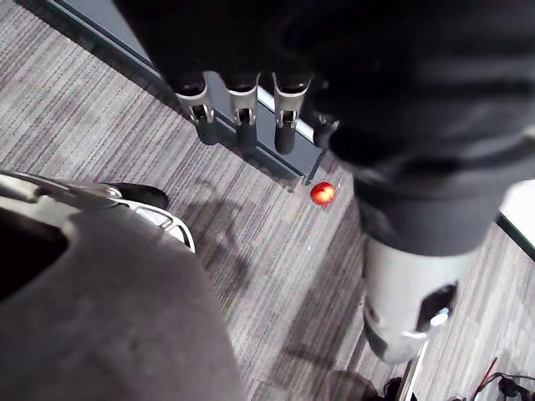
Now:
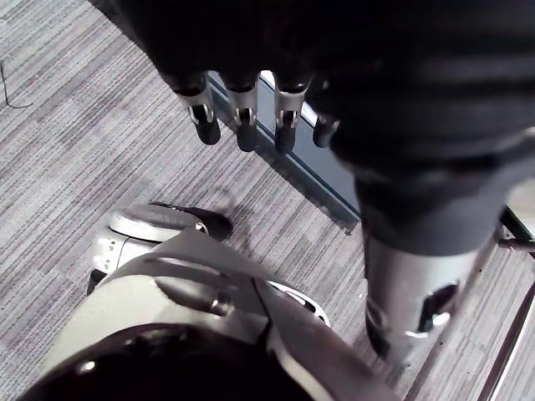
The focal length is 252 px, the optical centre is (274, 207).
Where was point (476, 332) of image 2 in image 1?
hidden
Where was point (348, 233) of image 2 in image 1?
[290, 191]
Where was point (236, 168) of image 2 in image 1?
[165, 136]
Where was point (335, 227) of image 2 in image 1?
[277, 187]
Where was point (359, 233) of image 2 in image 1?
[303, 190]
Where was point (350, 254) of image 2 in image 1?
[295, 210]
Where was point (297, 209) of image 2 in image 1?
[236, 173]
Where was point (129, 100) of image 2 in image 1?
[28, 73]
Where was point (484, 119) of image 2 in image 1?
on the gripper
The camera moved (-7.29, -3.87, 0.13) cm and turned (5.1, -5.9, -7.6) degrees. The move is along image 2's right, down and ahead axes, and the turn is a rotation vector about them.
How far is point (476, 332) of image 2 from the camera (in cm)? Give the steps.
In image 1: hidden, so can't triangulate
Estimated depth: about 67.9 cm
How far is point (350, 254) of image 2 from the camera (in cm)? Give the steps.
In image 1: (295, 210)
Lens distortion: small
With the camera's turn undone = (295, 210) rotated by (-5.1, 5.9, 7.6) degrees = (319, 237)
Disparity in x = 319 - 350 = -31 px
Pixels from centre = 319 - 274 = 45 px
Depth = (focal length * move right - pixels from centre * move ahead) / disparity = (252 * (-7.29) - 45 * 0.13) / (-31) = (-1837.08 - 5.85) / (-31) = -1842.93 / (-31) = 59.4 cm
